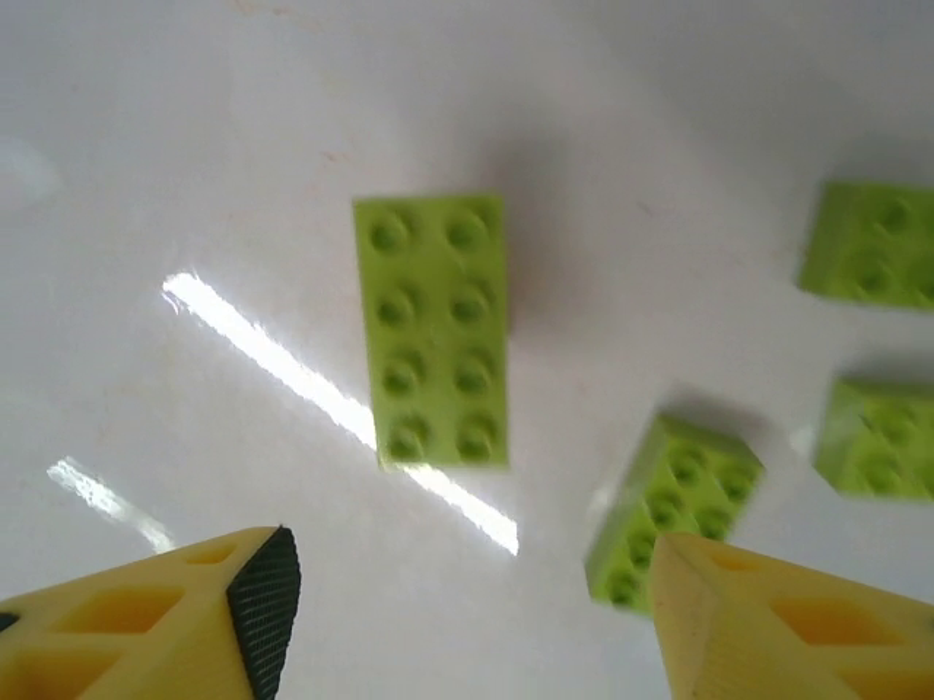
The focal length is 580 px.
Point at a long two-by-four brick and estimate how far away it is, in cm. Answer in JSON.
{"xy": [432, 333], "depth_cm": 12.5}
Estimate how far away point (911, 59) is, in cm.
15.1
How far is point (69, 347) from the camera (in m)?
0.200
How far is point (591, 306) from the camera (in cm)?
17.9
